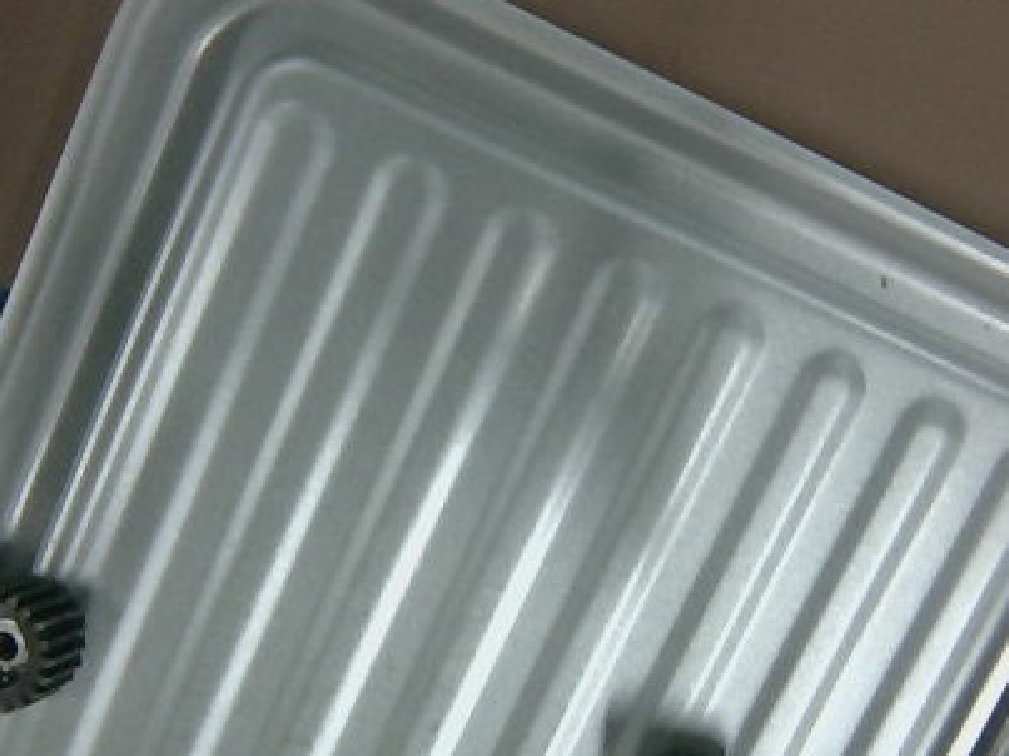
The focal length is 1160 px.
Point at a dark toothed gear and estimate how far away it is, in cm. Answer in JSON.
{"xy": [13, 634], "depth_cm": 19.7}
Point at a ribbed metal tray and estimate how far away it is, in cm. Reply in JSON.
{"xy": [481, 421], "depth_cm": 20.3}
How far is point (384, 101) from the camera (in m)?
0.192
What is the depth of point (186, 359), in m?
0.198
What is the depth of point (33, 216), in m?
0.194
